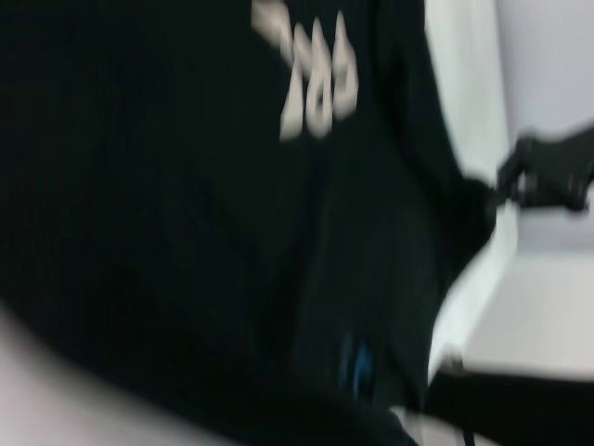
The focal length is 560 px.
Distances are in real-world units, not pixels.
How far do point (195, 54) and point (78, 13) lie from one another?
0.056 m

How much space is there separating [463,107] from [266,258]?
40.8cm

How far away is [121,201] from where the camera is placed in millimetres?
187

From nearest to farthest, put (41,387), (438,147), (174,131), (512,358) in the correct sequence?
(41,387), (174,131), (438,147), (512,358)

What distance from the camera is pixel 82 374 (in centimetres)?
17.0

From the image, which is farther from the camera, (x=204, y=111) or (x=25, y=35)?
(x=204, y=111)

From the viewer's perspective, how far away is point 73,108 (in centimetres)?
17.5

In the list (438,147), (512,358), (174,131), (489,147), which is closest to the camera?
(174,131)

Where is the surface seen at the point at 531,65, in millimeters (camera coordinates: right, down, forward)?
(332, -222, 789)

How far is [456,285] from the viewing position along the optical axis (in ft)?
1.719

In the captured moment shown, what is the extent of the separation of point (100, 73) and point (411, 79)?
0.962 feet

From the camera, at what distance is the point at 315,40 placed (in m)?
0.316

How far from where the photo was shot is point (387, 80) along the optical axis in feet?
1.319

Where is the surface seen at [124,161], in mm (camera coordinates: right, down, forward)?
(-56, -22, 190)

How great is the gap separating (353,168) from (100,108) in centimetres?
19.2

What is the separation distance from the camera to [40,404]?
0.517 ft

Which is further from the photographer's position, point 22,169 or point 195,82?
point 195,82

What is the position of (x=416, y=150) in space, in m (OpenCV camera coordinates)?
(0.097, -0.058, 0.438)

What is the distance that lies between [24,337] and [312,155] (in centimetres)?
18.4

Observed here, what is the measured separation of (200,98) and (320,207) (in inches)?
4.02

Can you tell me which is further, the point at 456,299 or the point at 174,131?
the point at 456,299

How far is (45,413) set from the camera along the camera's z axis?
158 mm

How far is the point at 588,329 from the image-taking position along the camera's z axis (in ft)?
3.016
